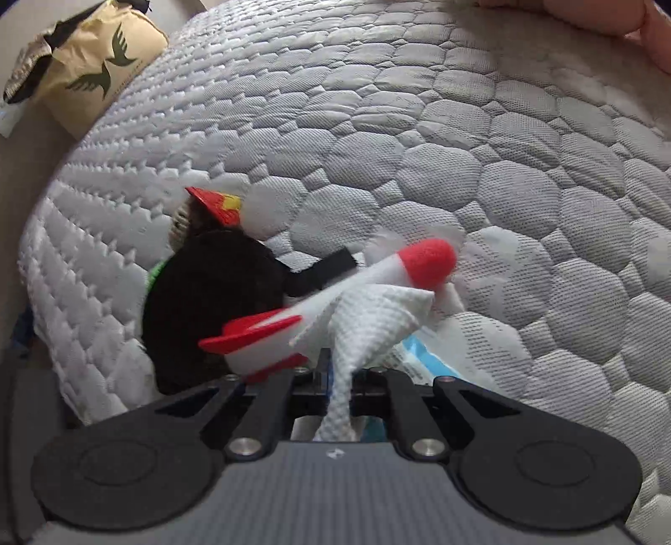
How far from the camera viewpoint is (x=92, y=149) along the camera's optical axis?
2.054 feet

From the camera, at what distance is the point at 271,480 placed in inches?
1.83

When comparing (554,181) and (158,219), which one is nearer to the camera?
(554,181)

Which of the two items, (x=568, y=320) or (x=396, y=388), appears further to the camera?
(x=568, y=320)

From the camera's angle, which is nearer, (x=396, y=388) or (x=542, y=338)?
(x=396, y=388)

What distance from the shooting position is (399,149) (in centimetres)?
26.2

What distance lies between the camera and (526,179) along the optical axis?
211mm

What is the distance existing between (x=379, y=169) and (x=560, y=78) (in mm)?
268

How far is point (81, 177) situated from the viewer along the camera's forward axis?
56.3cm

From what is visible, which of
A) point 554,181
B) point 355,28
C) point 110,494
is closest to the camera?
point 110,494

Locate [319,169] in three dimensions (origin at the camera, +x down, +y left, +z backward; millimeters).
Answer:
(-108, 16, -282)

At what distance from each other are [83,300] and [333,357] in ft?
1.435

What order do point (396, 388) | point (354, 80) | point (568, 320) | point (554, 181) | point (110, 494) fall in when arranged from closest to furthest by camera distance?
point (110, 494), point (396, 388), point (568, 320), point (554, 181), point (354, 80)

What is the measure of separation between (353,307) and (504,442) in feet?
0.283

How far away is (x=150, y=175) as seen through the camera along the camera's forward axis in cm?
39.9

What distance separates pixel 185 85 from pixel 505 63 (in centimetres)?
61.4

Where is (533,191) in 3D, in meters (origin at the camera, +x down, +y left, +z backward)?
(-0.073, -0.157, -0.206)

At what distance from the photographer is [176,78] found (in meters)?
0.576

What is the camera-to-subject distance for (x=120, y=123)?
23.80 inches

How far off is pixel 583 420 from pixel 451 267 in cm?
14.1

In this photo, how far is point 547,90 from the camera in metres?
0.236

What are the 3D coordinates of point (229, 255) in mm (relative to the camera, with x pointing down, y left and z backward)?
(-20, 79, -222)

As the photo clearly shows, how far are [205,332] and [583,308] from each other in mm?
276
